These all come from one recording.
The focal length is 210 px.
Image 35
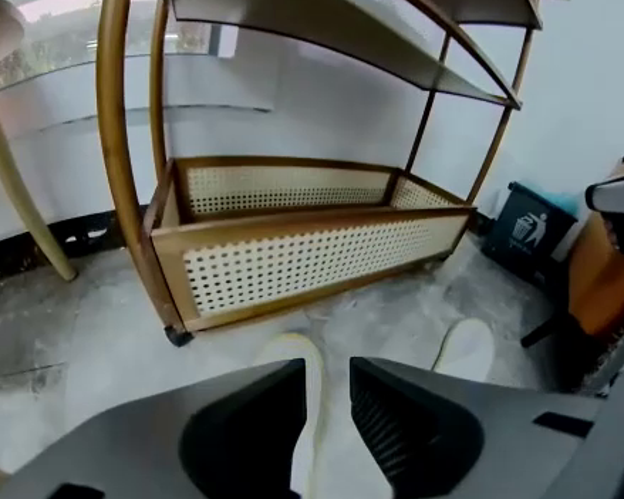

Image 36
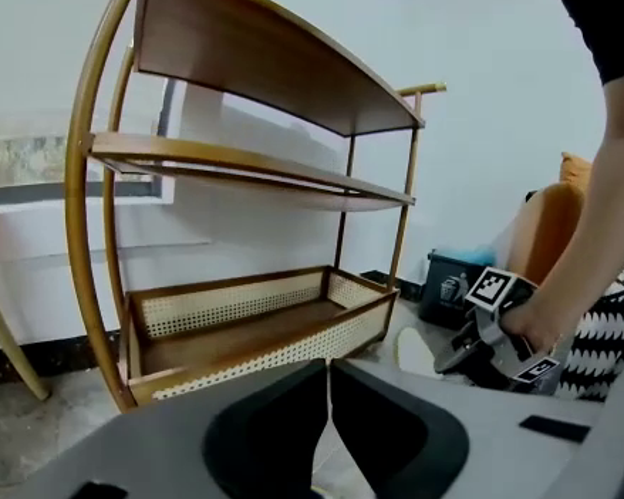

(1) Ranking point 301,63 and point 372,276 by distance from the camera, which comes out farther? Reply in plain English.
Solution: Point 372,276 is further away.
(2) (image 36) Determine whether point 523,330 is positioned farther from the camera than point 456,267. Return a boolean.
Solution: false
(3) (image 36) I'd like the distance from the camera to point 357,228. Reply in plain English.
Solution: It's about 0.997 meters away.
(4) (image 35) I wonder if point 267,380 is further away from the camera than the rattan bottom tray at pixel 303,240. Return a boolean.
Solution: false
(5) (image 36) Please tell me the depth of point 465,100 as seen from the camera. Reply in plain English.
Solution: That's 0.792 meters.
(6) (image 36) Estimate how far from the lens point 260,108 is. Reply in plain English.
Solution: Depth: 0.541 meters.
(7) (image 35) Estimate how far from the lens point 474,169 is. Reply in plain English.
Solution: Roughly 0.790 meters from the viewpoint.
